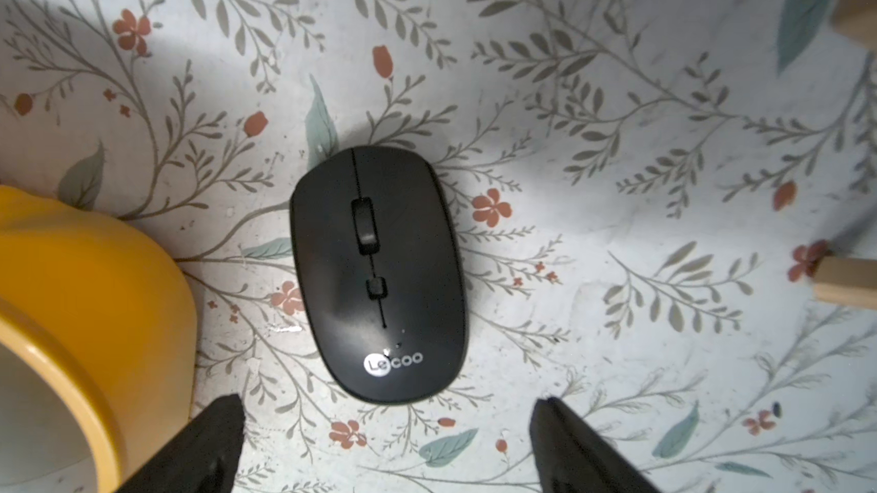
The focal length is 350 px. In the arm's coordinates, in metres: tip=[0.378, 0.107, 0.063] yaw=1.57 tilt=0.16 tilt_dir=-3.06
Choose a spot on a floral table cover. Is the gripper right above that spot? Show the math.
Floral table cover: pixel (632, 172)
Going straight down, the gripper lands at: (394, 337)
Gap right in the image ≈ 0.091 m
Gap up in the image ≈ 0.054 m
Image right, in the arm's axes = (cos(yaw), sin(yaw)) = (cos(1.57), sin(1.57)) = (0.001, 1.000)
Image up, in the arm's axes = (-sin(yaw), cos(yaw)) = (-1.000, 0.001)
Move = gap right × image right + gap up × image up = 0.091 × (0.001, 1.000) + 0.054 × (-1.000, 0.001) = (-0.054, 0.091) m
Goal = tip + move = (0.378, 0.107) + (-0.054, 0.091) = (0.324, 0.198) m
Distance to move = √((-0.054)² + 0.091²) = 0.106 m
Lined up (within 0.02 m)? 0.106 ≥ 0.02, so no
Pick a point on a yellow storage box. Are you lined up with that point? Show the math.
Yellow storage box: pixel (89, 285)
Going straight down, the gripper lands at: (394, 337)
Gap right in the image ≈ -0.093 m
Gap up in the image ≈ 0.027 m
Image right, in the arm's axes = (cos(yaw), sin(yaw)) = (cos(1.57), sin(1.57)) = (0.001, 1.000)
Image up, in the arm's axes = (-sin(yaw), cos(yaw)) = (-1.000, 0.001)
Move = gap right × image right + gap up × image up = -0.093 × (0.001, 1.000) + 0.027 × (-1.000, 0.001) = (-0.027, -0.093) m
Goal = tip + move = (0.378, 0.107) + (-0.027, -0.093) = (0.351, 0.014) m
Distance to move = √((-0.027)² + (-0.093)²) = 0.097 m
Lined up (within 0.02 m)? 0.097 ≥ 0.02, so no
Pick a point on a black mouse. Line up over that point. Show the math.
Black mouse: pixel (377, 273)
Going straight down, the gripper lands at: (394, 337)
Gap right in the image ≈ -0.006 m
Gap up in the image ≈ 0.022 m
Image right, in the arm's axes = (cos(yaw), sin(yaw)) = (cos(1.57), sin(1.57)) = (0.001, 1.000)
Image up, in the arm's axes = (-sin(yaw), cos(yaw)) = (-1.000, 0.001)
Move = gap right × image right + gap up × image up = -0.006 × (0.001, 1.000) + 0.022 × (-1.000, 0.001) = (-0.022, -0.006) m
Goal = tip + move = (0.378, 0.107) + (-0.022, -0.006) = (0.356, 0.101) m
Distance to move = √((-0.022)² + (-0.006)²) = 0.023 m
Lined up before the move (within 0.02 m)? 0.023 ≥ 0.02, so no
